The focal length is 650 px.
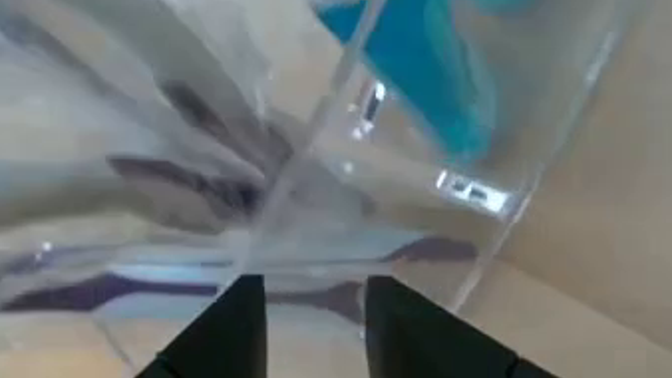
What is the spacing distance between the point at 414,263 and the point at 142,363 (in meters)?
0.13

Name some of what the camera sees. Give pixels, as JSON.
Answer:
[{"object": "teal tube", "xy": [444, 20]}]

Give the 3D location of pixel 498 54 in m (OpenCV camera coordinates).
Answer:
(0.041, -0.034, 0.172)

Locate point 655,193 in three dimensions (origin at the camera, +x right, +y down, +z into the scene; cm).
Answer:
(6.6, 0.1, 14.3)

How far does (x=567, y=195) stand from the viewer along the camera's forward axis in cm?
15.4

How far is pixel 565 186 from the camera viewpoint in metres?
0.15

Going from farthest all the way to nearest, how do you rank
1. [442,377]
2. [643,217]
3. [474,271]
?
[474,271] > [643,217] > [442,377]

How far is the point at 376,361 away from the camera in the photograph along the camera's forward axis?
99 mm

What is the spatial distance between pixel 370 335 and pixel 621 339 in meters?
0.07

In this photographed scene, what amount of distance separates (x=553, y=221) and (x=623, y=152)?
2.1 centimetres

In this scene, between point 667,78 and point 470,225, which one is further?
point 470,225

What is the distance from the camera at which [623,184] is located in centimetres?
14.7

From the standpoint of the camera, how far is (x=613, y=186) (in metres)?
0.15

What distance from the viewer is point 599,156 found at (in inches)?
5.97

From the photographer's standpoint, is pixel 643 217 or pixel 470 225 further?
pixel 470 225

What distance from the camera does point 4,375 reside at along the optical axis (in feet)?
1.05

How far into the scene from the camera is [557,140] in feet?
0.52
